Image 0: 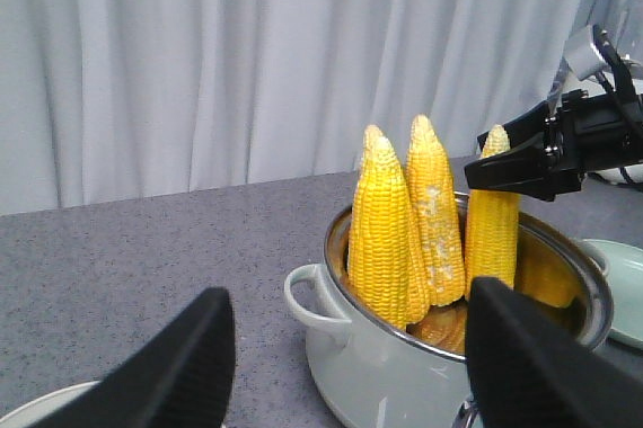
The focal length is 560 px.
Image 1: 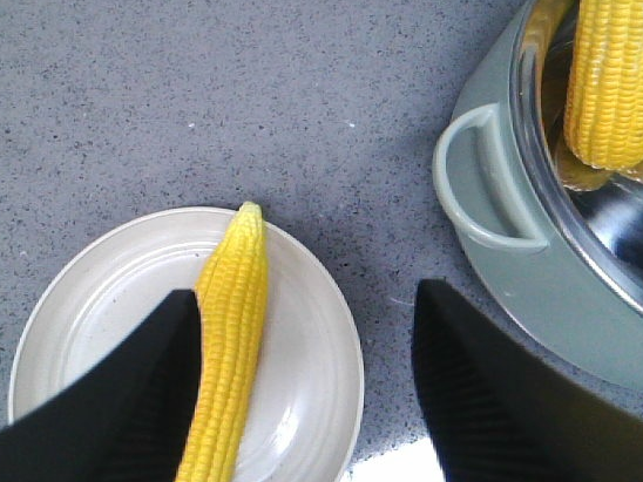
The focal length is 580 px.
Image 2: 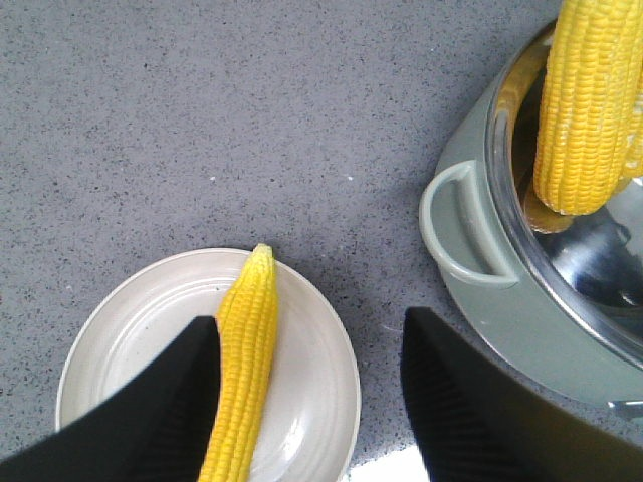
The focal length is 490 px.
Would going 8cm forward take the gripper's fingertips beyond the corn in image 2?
no
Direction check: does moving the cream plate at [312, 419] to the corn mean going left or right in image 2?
right
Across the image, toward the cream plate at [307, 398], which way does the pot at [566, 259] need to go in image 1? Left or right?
left
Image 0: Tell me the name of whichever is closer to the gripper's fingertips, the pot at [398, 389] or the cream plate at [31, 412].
the pot
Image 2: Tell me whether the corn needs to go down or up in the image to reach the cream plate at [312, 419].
down
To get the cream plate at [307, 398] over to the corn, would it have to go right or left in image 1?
right
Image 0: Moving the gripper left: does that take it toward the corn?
no
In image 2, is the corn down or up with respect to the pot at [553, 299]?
up
